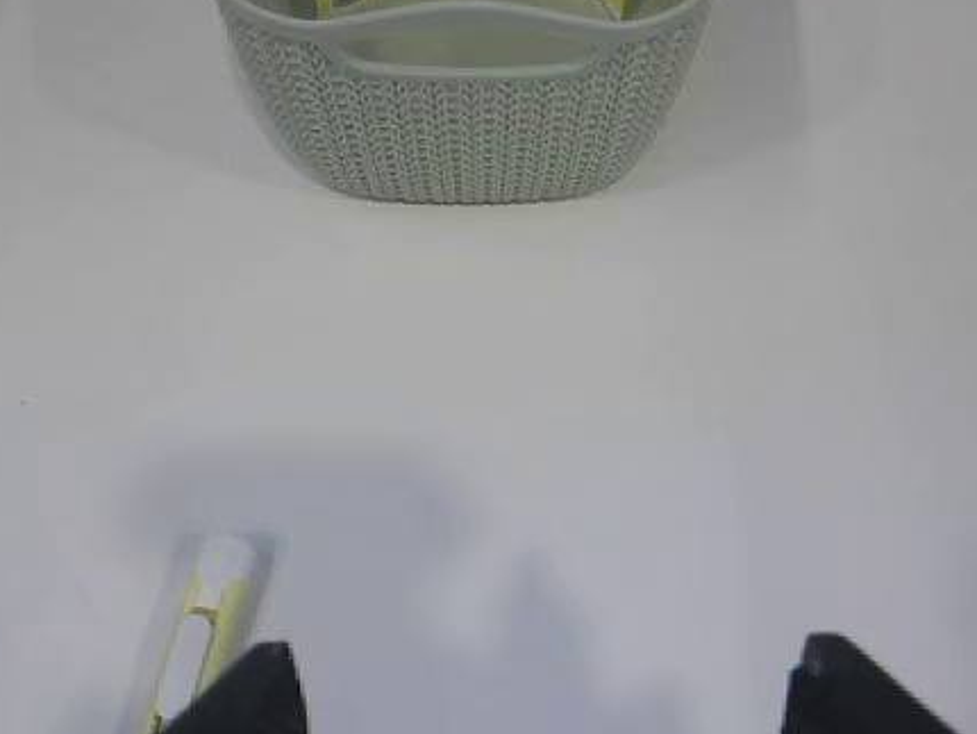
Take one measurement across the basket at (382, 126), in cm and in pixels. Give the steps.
Real span ~ 13.0 cm
Edges: (244, 69), (685, 69)
Apparent span = 685 - 244 = 441 px
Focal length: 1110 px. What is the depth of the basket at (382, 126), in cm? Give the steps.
Depth = focal length * real span / apparent span = 1110 * 13.0 / 441 = 32.7 cm
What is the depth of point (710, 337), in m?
0.366
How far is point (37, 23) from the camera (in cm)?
41.5
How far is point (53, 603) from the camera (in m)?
0.317
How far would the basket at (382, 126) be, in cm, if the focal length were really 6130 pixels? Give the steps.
Depth = focal length * real span / apparent span = 6130 * 13.0 / 441 = 180.7 cm
